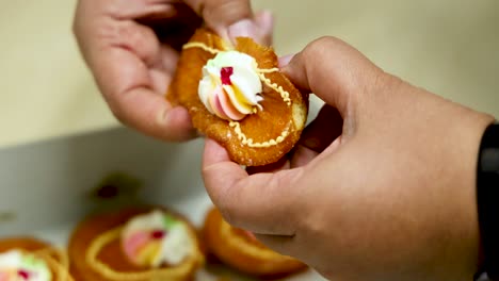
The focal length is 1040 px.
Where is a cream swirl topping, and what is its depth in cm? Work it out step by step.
Location: (156, 240)
Endpoints: (122, 237), (192, 243)
Apparent span = sqrt((192 - 122)**2 + (243 - 237)**2) = 70 px
True span ~ 3.3 cm
Distance from the camera = focal length * true span / apparent span = 1040 * 3.3 / 70 = 49.0 cm
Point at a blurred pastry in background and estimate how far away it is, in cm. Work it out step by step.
Location: (244, 250)
Endpoints: (203, 228), (295, 273)
Apparent span = sqrt((295 - 203)**2 + (273 - 228)**2) = 102 px
True span ~ 4.8 cm
Distance from the camera = focal length * true span / apparent span = 1040 * 4.8 / 102 = 48.9 cm
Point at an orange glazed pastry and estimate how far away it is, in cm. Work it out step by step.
Location: (239, 98)
Endpoints: (183, 46), (292, 147)
Apparent span = sqrt((292 - 183)**2 + (147 - 46)**2) = 149 px
True span ~ 5.5 cm
Distance from the camera = focal length * true span / apparent span = 1040 * 5.5 / 149 = 38.4 cm
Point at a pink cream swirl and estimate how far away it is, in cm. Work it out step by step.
Location: (230, 85)
Endpoints: (229, 51), (232, 119)
Apparent span = sqrt((232 - 229)**2 + (119 - 51)**2) = 68 px
True span ~ 2.5 cm
Distance from the camera = focal length * true span / apparent span = 1040 * 2.5 / 68 = 38.2 cm
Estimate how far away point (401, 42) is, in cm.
56.0
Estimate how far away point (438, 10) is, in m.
0.567
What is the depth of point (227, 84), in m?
0.381
